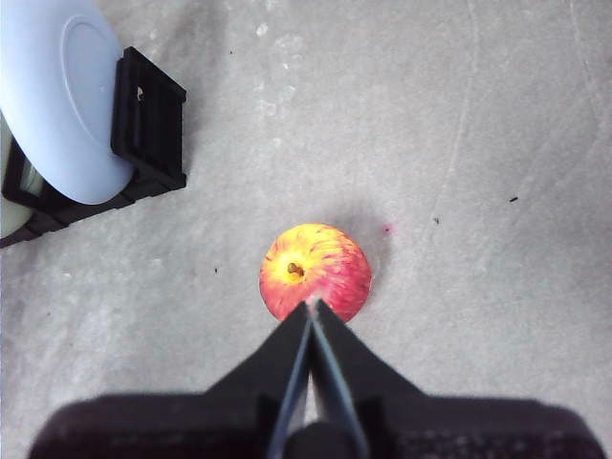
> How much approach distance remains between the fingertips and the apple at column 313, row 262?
13.6 centimeters
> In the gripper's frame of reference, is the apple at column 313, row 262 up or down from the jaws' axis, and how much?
4.9 centimeters down
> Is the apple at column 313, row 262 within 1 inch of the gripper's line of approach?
Nope
